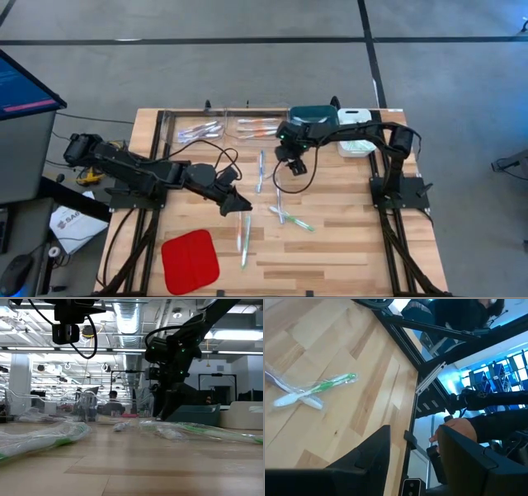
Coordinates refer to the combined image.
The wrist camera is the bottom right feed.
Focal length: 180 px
From the wrist camera, does the green toothbrush at (326, 385) show up left or right of the gripper?
The green toothbrush at (326, 385)? left.
How far away does the green toothbrush at (326, 385) sit from the point where this was shot?
Its depth is about 32.2 cm.
